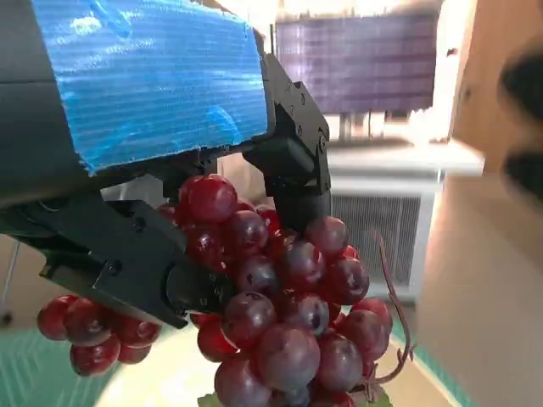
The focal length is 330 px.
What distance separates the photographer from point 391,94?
1122 mm

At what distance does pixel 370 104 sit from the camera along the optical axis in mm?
1142

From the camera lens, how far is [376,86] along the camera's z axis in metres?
1.12

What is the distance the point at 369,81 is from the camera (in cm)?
111.8

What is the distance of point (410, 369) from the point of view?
0.26 meters

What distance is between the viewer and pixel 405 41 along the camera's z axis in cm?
106.4

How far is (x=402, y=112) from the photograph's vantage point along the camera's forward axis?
1135 mm

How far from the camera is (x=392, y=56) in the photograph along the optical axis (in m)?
1.08
